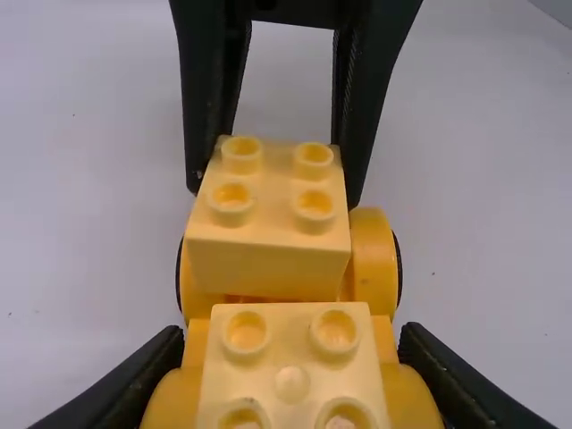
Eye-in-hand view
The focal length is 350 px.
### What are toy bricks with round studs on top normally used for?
They are normally snapped together to build toy models and structures.

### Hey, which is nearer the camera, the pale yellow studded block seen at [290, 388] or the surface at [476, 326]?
the pale yellow studded block seen at [290, 388]

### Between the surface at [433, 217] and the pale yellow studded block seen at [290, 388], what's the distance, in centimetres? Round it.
11 cm

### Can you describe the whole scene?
Two black fingers reach down from the top of the view on either side of a pale yellow studded brick. Another pale yellow brick is at the bottom, with rounded orange parts beside the bricks and dark parts on both sides. The background is a plain, pale greyish surface.

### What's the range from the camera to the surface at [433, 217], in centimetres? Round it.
14 cm

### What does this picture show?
It shows pale yellow studded toy bricks and rounded orange parts close to the camera, with two black fingers around one of the bricks.

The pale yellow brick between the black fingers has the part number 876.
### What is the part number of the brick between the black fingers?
The part number of that brick is 876.

